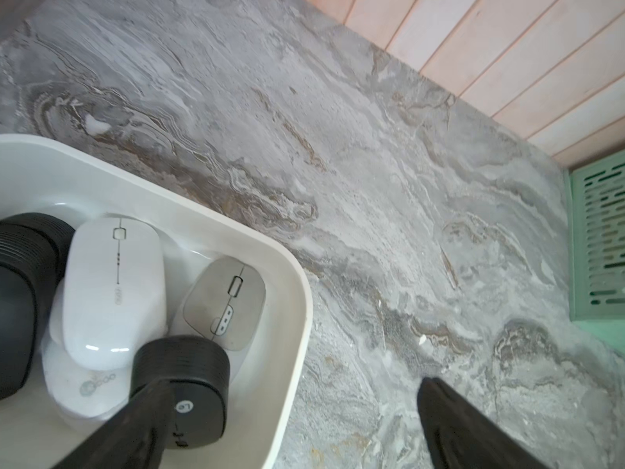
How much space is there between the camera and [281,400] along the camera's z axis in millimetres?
176

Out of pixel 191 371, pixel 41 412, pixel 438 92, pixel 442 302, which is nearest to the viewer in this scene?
pixel 191 371

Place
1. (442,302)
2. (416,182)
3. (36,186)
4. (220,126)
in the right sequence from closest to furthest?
(36,186) → (220,126) → (442,302) → (416,182)

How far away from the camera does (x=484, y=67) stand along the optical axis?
1.293 ft

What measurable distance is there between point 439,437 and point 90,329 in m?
0.190

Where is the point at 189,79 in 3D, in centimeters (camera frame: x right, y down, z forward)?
(-13.4, -15.6, 27.7)

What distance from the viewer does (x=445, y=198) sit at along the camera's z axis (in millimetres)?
366

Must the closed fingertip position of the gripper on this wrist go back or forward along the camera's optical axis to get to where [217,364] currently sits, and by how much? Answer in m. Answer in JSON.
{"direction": "forward", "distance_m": 0.071}

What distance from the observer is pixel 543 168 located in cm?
47.0

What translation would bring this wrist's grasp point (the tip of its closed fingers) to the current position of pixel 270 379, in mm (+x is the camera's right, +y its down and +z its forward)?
(-30, 61, 120)

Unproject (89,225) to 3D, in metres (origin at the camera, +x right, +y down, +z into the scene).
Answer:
(-0.175, -0.007, 0.193)

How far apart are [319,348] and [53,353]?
0.203 metres

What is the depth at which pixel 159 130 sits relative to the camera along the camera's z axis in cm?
25.1

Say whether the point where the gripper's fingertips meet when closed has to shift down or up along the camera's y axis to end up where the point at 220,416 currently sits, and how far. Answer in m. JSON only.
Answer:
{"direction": "down", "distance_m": 0.060}

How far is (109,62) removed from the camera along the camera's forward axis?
25.0 cm

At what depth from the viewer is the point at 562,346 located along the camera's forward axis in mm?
367

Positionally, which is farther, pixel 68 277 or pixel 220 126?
pixel 220 126

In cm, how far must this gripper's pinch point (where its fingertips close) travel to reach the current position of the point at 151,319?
13.1

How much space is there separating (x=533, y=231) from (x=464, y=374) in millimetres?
244

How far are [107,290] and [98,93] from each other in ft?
0.624

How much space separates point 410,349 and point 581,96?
0.417 m

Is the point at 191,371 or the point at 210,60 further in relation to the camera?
the point at 210,60

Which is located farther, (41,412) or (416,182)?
(416,182)

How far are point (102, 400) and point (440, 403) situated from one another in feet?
0.665

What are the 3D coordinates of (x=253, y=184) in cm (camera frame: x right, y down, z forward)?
(-6.3, -4.8, 27.2)

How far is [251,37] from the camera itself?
32.4 cm

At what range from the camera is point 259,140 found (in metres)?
0.288
